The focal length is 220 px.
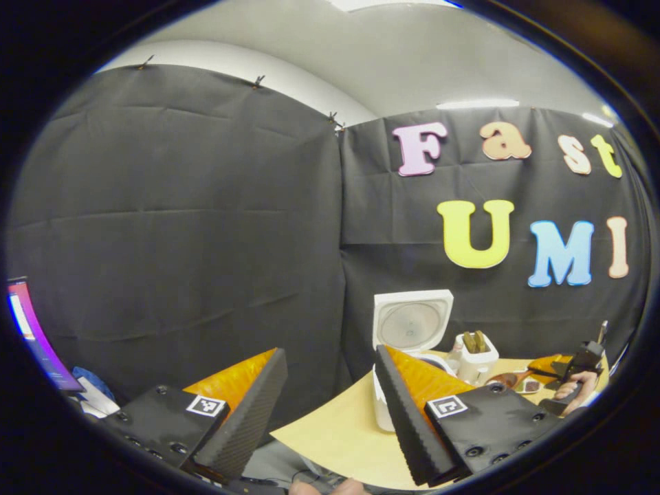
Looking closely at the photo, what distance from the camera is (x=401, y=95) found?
2.207 meters

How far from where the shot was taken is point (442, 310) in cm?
61.7

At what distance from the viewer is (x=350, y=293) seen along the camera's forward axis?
1.182 metres

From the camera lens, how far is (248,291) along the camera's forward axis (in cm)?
76.9

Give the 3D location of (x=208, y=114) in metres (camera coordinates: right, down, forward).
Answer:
(-0.478, -0.596, 0.612)

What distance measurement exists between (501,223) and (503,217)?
3.3 centimetres

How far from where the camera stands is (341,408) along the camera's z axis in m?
0.508

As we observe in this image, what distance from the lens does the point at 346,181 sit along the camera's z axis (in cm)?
124.1

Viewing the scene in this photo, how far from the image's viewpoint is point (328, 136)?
120.1cm

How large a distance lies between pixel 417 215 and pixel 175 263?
3.368ft

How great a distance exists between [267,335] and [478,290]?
3.105 ft

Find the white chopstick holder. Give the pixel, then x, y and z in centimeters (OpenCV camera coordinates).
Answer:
(477, 357), at (50.3, 42.5, 53.2)

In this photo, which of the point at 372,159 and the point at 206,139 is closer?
the point at 206,139

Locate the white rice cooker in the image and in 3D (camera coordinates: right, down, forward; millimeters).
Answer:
(412, 322), at (270, 280, 648)

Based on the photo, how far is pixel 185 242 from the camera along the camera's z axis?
0.590m

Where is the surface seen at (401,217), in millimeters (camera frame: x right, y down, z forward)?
(353, -170, 1042)

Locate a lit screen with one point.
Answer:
[29,329]

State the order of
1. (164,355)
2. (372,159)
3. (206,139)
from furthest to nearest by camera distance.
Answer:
(372,159) → (206,139) → (164,355)

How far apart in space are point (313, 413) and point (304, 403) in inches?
22.22

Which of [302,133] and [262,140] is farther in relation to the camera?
[302,133]
